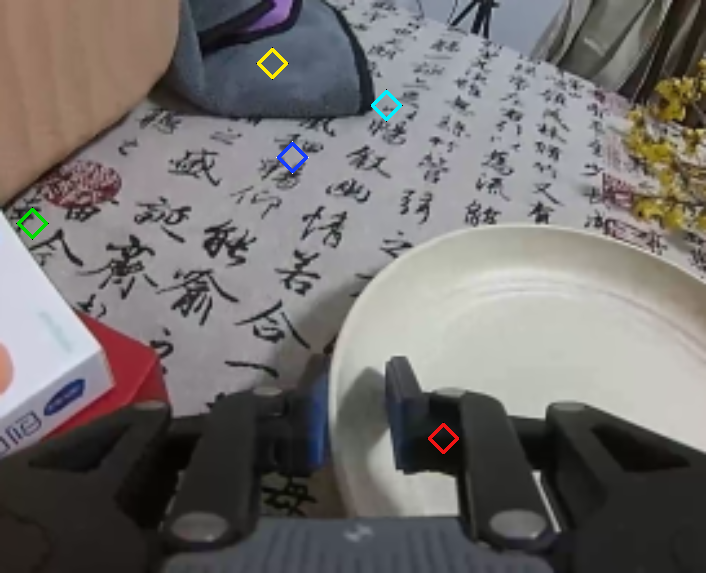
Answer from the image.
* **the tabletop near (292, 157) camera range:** 27.7 cm
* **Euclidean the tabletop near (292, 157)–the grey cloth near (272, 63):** 7.1 cm
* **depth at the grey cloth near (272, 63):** 30.2 cm
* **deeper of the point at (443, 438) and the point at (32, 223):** the point at (32, 223)
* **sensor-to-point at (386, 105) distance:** 32.5 cm
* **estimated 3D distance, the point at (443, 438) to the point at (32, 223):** 19.9 cm
